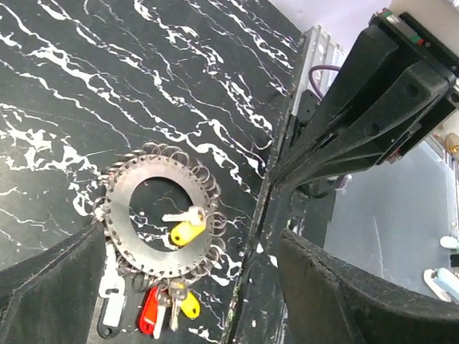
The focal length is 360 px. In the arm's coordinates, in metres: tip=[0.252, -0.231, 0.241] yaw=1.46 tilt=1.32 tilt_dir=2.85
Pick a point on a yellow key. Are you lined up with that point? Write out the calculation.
Yellow key: pixel (190, 305)
Spot straight below the gripper: (48, 288)
Gap right in the image ≈ 0.149 m
Gap up in the image ≈ -0.008 m
Image right, in the arm's axes = (cos(yaw), sin(yaw)) = (cos(1.46), sin(1.46)) = (0.111, 0.994)
Image up, in the arm's axes = (-sin(yaw), cos(yaw)) = (-0.994, 0.111)
Move = gap right × image right + gap up × image up = 0.149 × (0.111, 0.994) + (-0.008) × (-0.994, 0.111) = (0.024, 0.147) m
Target = tip + move = (0.252, -0.231) + (0.024, 0.147) = (0.276, -0.084) m
Distance to move = √(0.024² + 0.147²) = 0.149 m
Lined up (within 0.02 m)? 0.149 ≥ 0.02, so no
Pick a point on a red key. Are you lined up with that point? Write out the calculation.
Red key: pixel (147, 320)
Spot straight below the gripper: (48, 288)
Gap right in the image ≈ 0.097 m
Gap up in the image ≈ -0.024 m
Image right, in the arm's axes = (cos(yaw), sin(yaw)) = (cos(1.46), sin(1.46)) = (0.111, 0.994)
Image up, in the arm's axes = (-sin(yaw), cos(yaw)) = (-0.994, 0.111)
Move = gap right × image right + gap up × image up = 0.097 × (0.111, 0.994) + (-0.024) × (-0.994, 0.111) = (0.035, 0.094) m
Target = tip + move = (0.252, -0.231) + (0.035, 0.094) = (0.287, -0.137) m
Distance to move = √(0.035² + 0.094²) = 0.100 m
Lined up (within 0.02 m)? 0.100 ≥ 0.02, so no
